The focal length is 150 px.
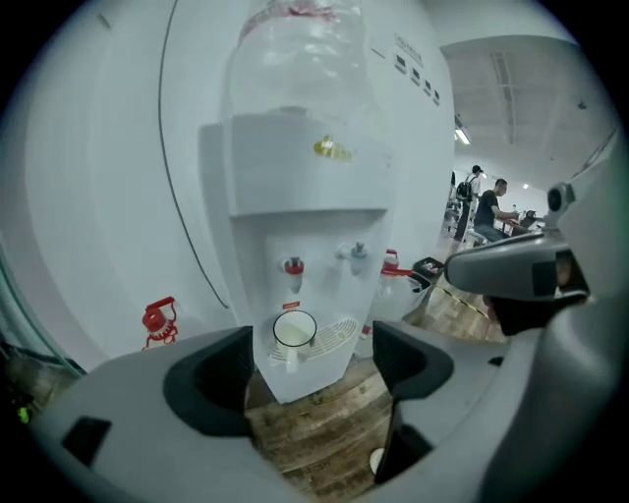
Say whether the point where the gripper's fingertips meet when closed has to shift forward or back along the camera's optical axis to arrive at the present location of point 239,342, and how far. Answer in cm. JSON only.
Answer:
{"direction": "back", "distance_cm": 4.9}

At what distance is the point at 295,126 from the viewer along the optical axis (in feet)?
0.42

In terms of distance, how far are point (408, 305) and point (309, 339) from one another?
549 mm

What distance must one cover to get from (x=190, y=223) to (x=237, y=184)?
30.8 centimetres

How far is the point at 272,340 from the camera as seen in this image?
28.3 cm

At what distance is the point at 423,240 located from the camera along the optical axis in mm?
998

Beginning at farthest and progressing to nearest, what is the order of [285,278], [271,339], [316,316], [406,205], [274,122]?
[406,205]
[316,316]
[271,339]
[285,278]
[274,122]

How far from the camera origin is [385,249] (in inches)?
11.27

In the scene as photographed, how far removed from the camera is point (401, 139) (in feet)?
1.78

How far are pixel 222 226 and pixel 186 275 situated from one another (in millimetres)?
367

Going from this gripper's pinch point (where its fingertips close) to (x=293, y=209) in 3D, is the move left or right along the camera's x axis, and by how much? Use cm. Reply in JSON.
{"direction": "left", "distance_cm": 3.3}

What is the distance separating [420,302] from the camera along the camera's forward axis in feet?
3.11

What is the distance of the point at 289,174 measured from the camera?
149 mm

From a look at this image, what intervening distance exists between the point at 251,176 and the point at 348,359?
616 millimetres

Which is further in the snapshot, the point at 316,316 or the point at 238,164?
the point at 316,316

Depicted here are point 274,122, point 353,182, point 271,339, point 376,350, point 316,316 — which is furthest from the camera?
point 316,316

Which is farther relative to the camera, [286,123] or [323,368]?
[323,368]

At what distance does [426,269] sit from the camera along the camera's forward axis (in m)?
0.97

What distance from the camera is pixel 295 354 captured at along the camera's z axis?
250 mm

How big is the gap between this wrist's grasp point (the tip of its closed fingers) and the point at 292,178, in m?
0.14

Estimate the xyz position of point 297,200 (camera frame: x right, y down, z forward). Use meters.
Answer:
(-0.020, -0.058, 0.165)

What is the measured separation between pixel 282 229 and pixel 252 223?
1.84 inches

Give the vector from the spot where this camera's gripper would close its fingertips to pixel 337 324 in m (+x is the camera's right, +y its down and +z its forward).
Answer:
(0.053, 0.140, 0.254)

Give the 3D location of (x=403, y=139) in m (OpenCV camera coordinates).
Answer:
(0.426, -0.535, 0.548)

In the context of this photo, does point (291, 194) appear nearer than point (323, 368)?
Yes

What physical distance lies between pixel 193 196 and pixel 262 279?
29.6 centimetres

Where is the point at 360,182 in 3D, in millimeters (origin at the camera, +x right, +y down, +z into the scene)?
(64, -96, 190)
